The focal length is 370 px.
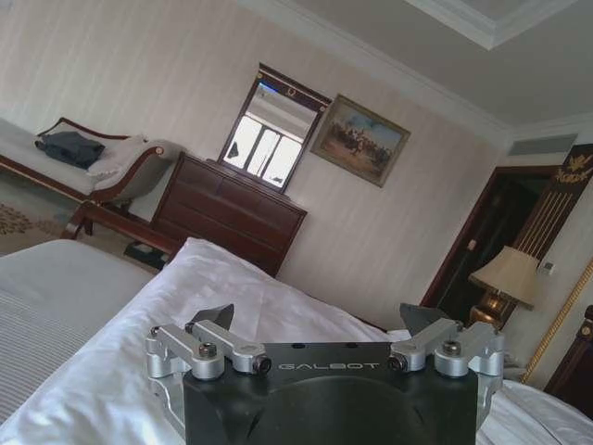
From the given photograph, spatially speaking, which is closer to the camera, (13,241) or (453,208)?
(13,241)

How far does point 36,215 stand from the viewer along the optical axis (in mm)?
2598

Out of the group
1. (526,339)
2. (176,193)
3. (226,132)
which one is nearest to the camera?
(526,339)

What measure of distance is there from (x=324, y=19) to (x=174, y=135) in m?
1.73

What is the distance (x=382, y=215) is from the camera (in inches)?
144.58

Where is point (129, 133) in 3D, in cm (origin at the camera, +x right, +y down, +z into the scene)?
(-156.6, -87.5, 336.5)

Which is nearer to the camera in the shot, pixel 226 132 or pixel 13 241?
pixel 13 241

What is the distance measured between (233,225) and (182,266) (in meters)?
1.81

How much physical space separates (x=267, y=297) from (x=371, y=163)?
250.3 centimetres

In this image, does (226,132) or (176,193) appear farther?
(226,132)

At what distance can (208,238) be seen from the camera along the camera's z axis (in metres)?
3.10

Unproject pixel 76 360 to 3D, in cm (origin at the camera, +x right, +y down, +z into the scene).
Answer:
(-42.8, 25.6, 69.8)

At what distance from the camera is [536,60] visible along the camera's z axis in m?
2.43

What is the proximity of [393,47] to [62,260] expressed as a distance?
3041 mm

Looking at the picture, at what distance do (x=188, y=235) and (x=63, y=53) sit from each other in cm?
199.6

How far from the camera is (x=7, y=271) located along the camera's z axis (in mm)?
1070

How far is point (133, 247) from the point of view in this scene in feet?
9.44

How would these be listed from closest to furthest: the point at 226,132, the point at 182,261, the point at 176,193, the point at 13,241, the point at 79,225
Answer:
the point at 182,261 < the point at 79,225 < the point at 13,241 < the point at 176,193 < the point at 226,132

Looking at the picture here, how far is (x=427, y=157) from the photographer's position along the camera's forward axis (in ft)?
11.87

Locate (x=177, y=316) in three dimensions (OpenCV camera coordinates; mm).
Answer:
(-316, 233, 951)

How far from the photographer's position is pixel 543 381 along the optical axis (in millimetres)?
2158

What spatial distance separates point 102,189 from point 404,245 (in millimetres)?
2785

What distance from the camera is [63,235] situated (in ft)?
4.89
